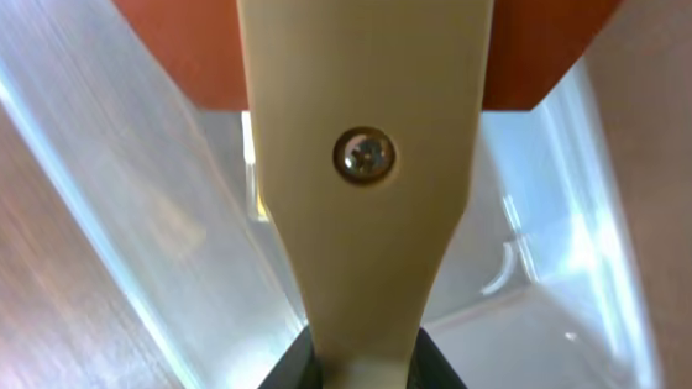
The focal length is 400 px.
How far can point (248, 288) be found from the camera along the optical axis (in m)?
0.274

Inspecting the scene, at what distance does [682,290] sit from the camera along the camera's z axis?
0.266m

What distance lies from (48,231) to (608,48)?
0.372 m

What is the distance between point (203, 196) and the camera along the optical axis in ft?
0.852

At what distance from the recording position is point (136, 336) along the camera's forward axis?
0.941 feet

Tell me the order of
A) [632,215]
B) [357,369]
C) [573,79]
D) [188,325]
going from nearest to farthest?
[357,369], [573,79], [632,215], [188,325]

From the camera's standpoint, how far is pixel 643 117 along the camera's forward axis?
0.240m

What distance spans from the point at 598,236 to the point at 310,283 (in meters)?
0.256

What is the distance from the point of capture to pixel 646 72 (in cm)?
23.3

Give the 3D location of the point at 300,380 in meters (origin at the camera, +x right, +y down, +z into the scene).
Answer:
(-0.008, 0.031, 0.067)

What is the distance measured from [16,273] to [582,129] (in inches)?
15.12

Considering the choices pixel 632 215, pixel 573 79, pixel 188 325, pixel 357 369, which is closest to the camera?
pixel 357 369

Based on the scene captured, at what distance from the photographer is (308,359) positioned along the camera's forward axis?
75mm

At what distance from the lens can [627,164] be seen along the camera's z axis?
0.811ft

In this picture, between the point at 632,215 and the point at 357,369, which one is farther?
the point at 632,215

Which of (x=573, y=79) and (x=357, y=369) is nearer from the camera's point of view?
(x=357, y=369)

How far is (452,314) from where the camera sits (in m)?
0.273

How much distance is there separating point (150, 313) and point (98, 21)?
0.189m

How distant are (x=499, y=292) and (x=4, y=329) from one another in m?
0.348

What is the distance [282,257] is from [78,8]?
0.190 meters

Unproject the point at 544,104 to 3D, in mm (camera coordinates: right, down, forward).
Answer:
(120, -54, 237)

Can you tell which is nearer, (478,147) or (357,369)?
(357,369)

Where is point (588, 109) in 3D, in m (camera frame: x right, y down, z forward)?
(0.149, -0.052, 0.239)
